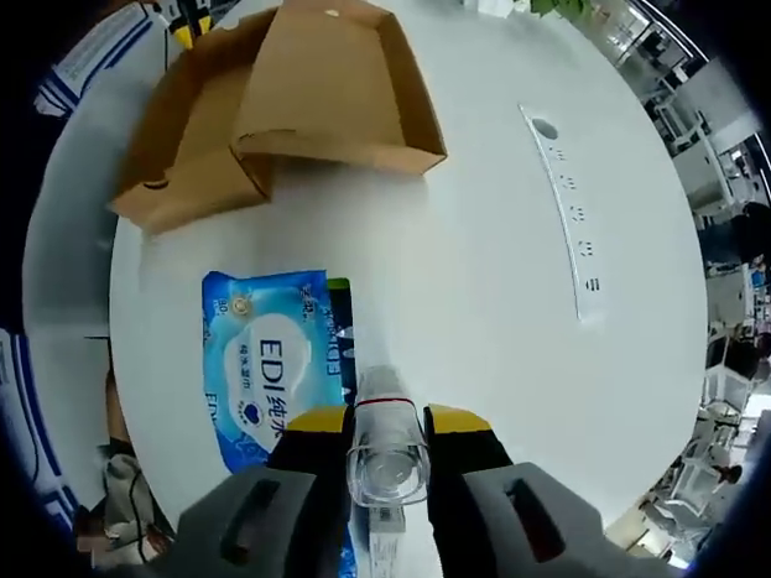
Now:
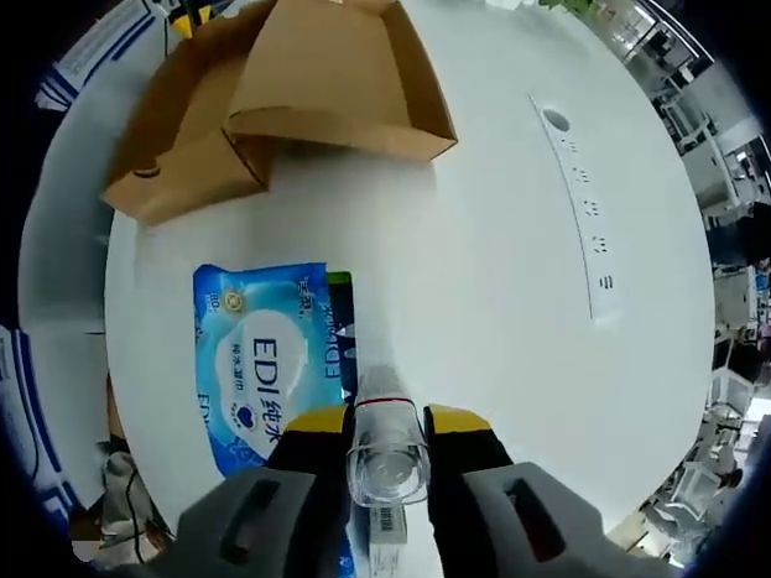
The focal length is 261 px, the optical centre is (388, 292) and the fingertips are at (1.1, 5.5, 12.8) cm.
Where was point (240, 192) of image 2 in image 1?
[244, 203]
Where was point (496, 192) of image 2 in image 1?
[485, 201]
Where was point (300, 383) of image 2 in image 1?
[303, 380]
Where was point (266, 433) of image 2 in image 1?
[272, 428]
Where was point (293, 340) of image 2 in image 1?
[297, 342]
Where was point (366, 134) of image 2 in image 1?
[361, 151]
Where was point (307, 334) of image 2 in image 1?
[310, 336]
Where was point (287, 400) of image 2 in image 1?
[292, 396]
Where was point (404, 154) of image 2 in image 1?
[396, 167]
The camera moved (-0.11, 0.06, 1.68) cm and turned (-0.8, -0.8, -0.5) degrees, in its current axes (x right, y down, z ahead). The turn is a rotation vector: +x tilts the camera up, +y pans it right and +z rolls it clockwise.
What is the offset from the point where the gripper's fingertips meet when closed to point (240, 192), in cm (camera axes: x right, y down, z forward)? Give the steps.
Same point in image 1: (244, 203)
Lens distortion: too large to triangulate
Depth by eye ~ 19.1 cm
Right of the camera ~ -13.0 cm
Down from the camera ~ -8.8 cm
Offset = (right, down, depth) - fingertips = (-13.0, -8.8, 19.1) - (1.1, 5.5, 12.8) = (-14.1, -14.3, 6.3) cm
Between the fingers? no
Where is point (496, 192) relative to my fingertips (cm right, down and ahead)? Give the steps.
Same point in image 1: (485, 201)
Lens distortion: too large to triangulate
Depth by eye ~ 21.1 cm
Right of the camera ~ 9.9 cm
Down from the camera ~ -9.1 cm
Offset = (right, down, depth) - fingertips = (9.9, -9.1, 21.1) - (1.1, 5.5, 12.8) = (8.8, -14.6, 8.3) cm
Between the fingers? no
